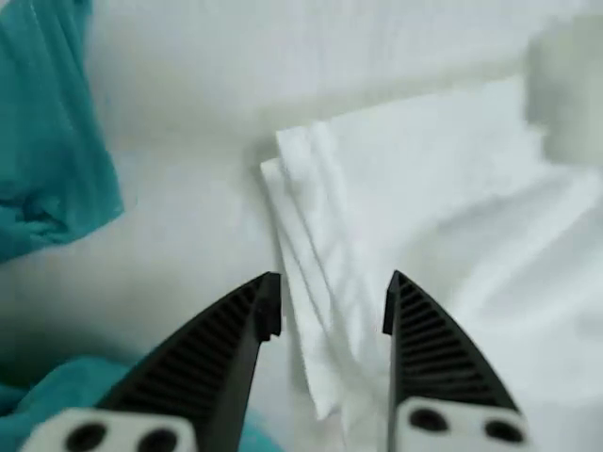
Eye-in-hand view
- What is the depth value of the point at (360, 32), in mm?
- 147 mm, roughly.
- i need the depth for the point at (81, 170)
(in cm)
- The depth is 15.4 cm.
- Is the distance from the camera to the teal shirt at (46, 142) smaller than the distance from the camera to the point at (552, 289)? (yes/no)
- yes
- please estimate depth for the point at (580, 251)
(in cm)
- The depth is 17.2 cm.
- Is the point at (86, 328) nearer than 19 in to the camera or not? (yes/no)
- yes
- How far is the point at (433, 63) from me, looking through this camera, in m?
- That's 0.149 m.
